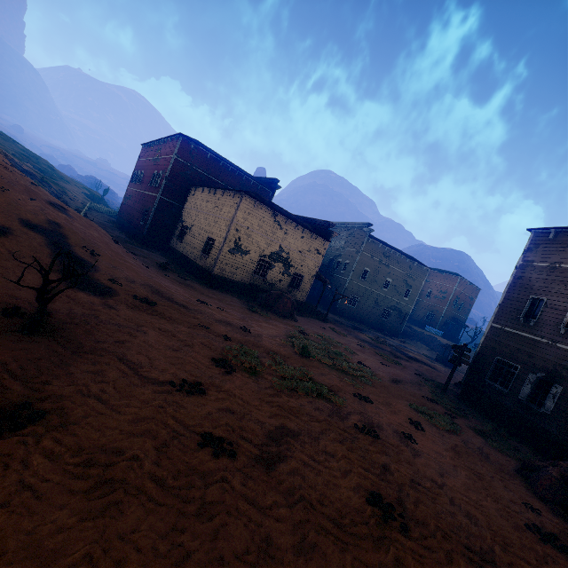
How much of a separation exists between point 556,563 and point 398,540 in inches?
159

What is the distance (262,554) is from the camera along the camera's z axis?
3611 mm

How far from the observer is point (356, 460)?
6473 mm

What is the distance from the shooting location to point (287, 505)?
14.9ft

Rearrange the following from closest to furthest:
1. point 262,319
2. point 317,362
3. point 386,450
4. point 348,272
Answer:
point 386,450 < point 317,362 < point 262,319 < point 348,272

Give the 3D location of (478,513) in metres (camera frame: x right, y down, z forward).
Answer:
(4.36, 5.14, 6.36)

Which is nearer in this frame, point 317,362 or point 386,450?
point 386,450

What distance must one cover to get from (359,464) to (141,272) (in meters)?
12.6

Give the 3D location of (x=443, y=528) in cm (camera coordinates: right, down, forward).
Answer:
(302, 464, 539)

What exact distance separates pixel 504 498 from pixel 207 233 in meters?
21.3

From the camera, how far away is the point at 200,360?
27.0 ft

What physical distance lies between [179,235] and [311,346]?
59.0 feet

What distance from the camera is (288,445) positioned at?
605 cm

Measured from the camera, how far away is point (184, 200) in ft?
94.0

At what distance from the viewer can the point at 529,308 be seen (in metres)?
15.7

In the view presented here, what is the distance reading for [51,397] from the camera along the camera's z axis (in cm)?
473

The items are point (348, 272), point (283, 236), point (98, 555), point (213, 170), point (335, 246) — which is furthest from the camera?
point (335, 246)

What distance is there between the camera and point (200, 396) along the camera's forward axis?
650cm

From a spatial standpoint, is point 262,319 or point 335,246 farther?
point 335,246

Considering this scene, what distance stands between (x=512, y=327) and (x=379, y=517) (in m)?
15.7

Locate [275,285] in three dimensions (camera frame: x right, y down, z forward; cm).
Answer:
(-72, 11, 2414)

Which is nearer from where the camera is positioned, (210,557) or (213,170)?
(210,557)

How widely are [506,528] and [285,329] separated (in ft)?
39.9
